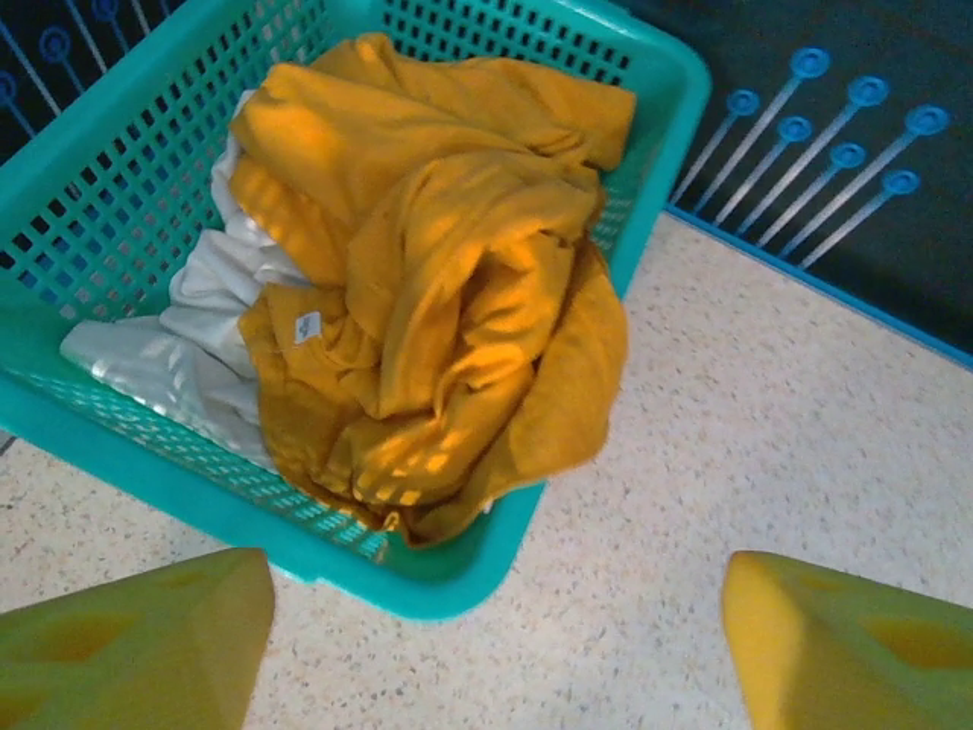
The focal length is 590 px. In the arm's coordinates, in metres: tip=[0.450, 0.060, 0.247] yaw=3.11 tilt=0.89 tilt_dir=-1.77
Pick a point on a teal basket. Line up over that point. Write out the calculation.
Teal basket: at (657, 92)
Going straight down, the gripper lands at: (421, 600)
Error right in the image ≈ 0.129 m
Error up in the image ≈ 0.289 m
Image right, in the arm's axes = (cos(yaw), sin(yaw)) = (cos(3.11), sin(3.11)) = (-1.000, 0.032)
Image up, in the arm's axes = (-sin(yaw), cos(yaw)) = (-0.032, -1.000)
Move = error right * image right + error up * image up = 0.129 * (-1.000, 0.032) + 0.289 * (-0.032, -1.000) = (-0.138, -0.285) m
Goal = tip + move = (0.450, 0.060) + (-0.138, -0.285) = (0.312, -0.225) m
Distance to move = sqrt((-0.138)^2 + (-0.285)^2) = 0.317 m
Lined up to begin with (within 0.02 m)? 0.317 >= 0.02, so no
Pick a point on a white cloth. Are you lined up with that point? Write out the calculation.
White cloth: at (175, 326)
Going straight down, the gripper lands at: (421, 600)
Error right in the image ≈ -0.131 m
Error up in the image ≈ 0.135 m
Image right, in the arm's axes = (cos(yaw), sin(yaw)) = (cos(3.11), sin(3.11)) = (-1.000, 0.032)
Image up, in the arm's axes = (-sin(yaw), cos(yaw)) = (-0.032, -1.000)
Move = error right * image right + error up * image up = -0.131 * (-1.000, 0.032) + 0.135 * (-0.032, -1.000) = (0.127, -0.139) m
Goal = tip + move = (0.450, 0.060) + (0.127, -0.139) = (0.577, -0.079) m
Distance to move = sqrt(0.127^2 + (-0.139)^2) = 0.188 m
Lined up (within 0.02 m)? 0.188 >= 0.02, so no
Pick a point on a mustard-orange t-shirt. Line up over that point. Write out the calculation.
Mustard-orange t-shirt: at (458, 291)
Going straight down, the gripper lands at: (421, 600)
Error right in the image ≈ 0.010 m
Error up in the image ≈ 0.127 m
Image right, in the arm's axes = (cos(yaw), sin(yaw)) = (cos(3.11), sin(3.11)) = (-1.000, 0.032)
Image up, in the arm's axes = (-sin(yaw), cos(yaw)) = (-0.032, -1.000)
Move = error right * image right + error up * image up = 0.010 * (-1.000, 0.032) + 0.127 * (-0.032, -1.000) = (-0.014, -0.127) m
Goal = tip + move = (0.450, 0.060) + (-0.014, -0.127) = (0.436, -0.067) m
Distance to move = sqrt((-0.014)^2 + (-0.127)^2) = 0.128 m
Lined up to begin with (within 0.02 m)? 0.128 >= 0.02, so no
